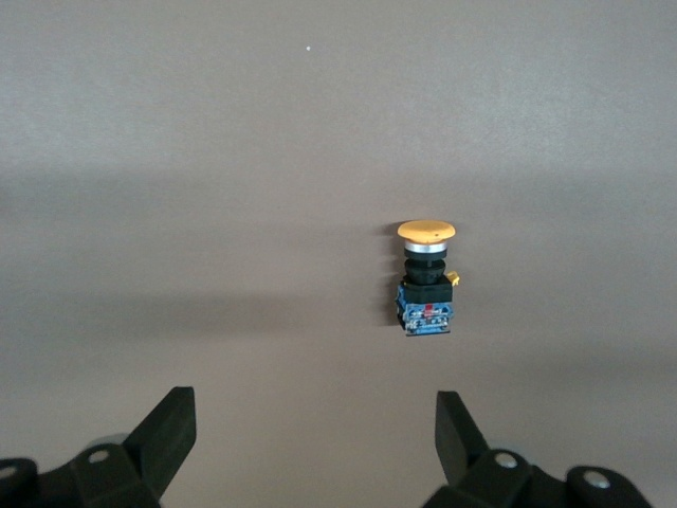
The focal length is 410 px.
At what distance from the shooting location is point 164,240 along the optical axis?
28.8cm

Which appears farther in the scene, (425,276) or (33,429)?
(33,429)

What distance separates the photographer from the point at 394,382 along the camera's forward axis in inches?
13.00

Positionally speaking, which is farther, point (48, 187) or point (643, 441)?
point (643, 441)

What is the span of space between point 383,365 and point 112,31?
11.65 inches

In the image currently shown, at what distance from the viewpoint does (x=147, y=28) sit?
10.01 inches

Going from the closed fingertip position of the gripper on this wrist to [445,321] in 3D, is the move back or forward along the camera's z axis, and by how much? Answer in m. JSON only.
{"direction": "forward", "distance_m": 0.126}

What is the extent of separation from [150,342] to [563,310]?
32.2 cm

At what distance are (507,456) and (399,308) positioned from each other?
0.650ft

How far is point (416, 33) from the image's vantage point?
0.27m

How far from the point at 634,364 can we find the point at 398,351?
0.21 m

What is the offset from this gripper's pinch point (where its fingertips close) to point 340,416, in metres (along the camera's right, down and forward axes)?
(0.009, 0.067, 0.170)

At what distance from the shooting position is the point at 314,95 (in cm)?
27.2

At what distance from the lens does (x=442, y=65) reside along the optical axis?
27.4 centimetres

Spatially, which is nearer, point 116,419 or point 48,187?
point 48,187

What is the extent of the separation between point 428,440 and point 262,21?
1.120 ft

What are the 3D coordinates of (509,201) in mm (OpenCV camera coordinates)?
(123, -42, 301)

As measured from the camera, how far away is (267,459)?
339mm

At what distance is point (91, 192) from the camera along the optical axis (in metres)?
0.28

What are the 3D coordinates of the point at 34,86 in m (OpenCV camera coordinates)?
(-0.194, -0.109, 0.257)

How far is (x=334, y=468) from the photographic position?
34.6 cm

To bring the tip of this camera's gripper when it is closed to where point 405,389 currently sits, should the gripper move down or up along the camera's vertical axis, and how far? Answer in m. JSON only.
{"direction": "down", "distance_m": 0.045}

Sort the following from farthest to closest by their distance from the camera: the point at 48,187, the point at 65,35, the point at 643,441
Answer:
the point at 643,441 > the point at 48,187 > the point at 65,35

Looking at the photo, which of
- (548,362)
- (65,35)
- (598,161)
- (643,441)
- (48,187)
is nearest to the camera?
(65,35)

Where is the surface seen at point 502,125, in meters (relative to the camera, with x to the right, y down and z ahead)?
(0.114, -0.094, 0.287)

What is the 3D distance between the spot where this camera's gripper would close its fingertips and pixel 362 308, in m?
0.15

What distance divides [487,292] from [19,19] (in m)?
0.36
